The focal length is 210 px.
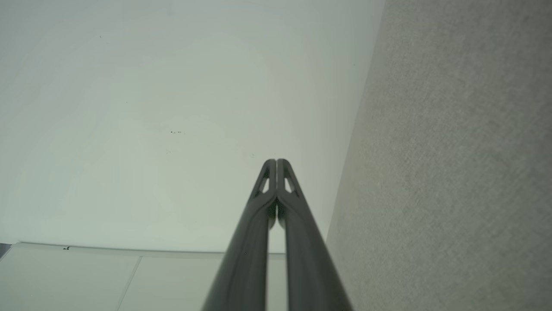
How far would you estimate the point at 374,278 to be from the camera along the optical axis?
0.276 m

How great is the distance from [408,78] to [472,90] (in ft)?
0.253

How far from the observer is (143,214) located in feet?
2.835

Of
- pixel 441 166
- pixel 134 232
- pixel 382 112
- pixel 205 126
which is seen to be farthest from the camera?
pixel 134 232

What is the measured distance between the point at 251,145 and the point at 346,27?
1.355 feet

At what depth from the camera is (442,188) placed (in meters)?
0.166

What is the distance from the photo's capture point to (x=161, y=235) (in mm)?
940

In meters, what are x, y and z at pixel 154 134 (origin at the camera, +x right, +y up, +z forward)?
(-0.384, 0.058, 0.661)

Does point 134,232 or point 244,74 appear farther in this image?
point 134,232

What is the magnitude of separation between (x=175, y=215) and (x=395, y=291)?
0.847 m

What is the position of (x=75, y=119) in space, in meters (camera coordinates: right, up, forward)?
(-0.629, 0.105, 0.634)

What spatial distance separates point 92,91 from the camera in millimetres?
586

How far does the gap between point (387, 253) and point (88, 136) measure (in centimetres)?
87.5

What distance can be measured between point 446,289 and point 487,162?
0.354 feet

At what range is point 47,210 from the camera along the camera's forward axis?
0.843 metres

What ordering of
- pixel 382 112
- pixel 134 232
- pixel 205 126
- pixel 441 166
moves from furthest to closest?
pixel 134 232 > pixel 205 126 > pixel 382 112 > pixel 441 166

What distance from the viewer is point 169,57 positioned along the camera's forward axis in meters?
0.535

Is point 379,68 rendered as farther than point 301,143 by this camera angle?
No

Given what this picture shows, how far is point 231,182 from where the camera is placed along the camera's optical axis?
0.767 meters

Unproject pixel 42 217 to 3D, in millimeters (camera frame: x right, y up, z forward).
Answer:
(-1044, -289, 881)

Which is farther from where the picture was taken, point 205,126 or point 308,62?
point 205,126

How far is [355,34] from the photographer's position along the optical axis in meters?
0.499

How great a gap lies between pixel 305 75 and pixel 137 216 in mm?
872
